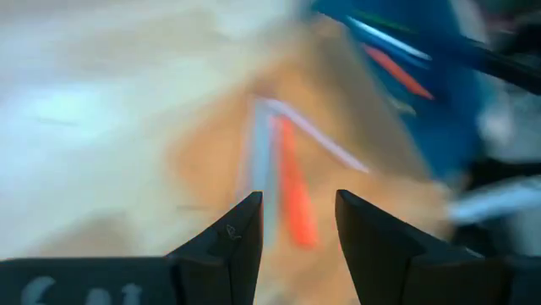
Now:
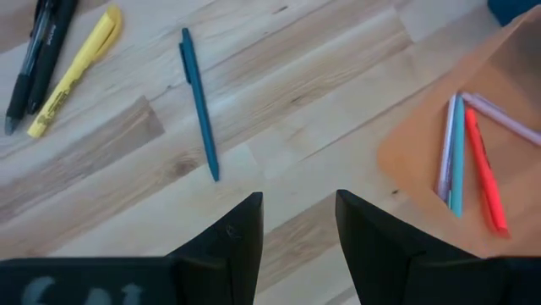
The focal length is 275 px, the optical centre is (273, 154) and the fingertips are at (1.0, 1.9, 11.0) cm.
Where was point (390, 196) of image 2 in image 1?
[176, 212]
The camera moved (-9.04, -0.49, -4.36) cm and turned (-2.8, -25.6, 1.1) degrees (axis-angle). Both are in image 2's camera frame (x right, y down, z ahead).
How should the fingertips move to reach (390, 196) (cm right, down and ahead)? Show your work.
Match in image 1: (176, 212)
Lens distortion: small
Corrected for the turn = (176, 212) rotated by (2.8, 25.6, -1.1) degrees = (304, 196)
Shift in x = 304 − 390 = -86 px
Pixels from centre = 304 − 273 = 31 px
Depth = (focal length × move right − pixels from centre × move ahead) ÷ shift = (275 × (-9.04) − 31 × (-4.36)) ÷ (-86) = (-2486 − (-135.16)) ÷ (-86) = -2350.84 ÷ (-86) = 27.3 cm
Right of the camera = (x − centre x) × depth ÷ focal length = (390 − 273) × 27.3 ÷ 275 = 11.6 cm
Down from the camera = (y − centre y) × depth ÷ focal length = (196 − 154) × 27.3 ÷ 275 = 4.2 cm
Offset = (right, down, depth) − fingertips = (11.6, 4.2, 27.3) − (1.0, 1.9, 11.0) = (10.6, 2.3, 16.3) cm
Would the fingertips close on that exact spot? no
